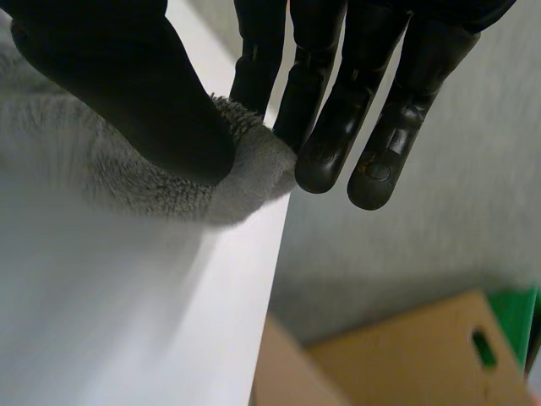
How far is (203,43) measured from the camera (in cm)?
55.9

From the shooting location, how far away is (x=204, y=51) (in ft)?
1.810

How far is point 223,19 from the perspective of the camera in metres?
0.600

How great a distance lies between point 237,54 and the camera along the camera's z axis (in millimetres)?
632
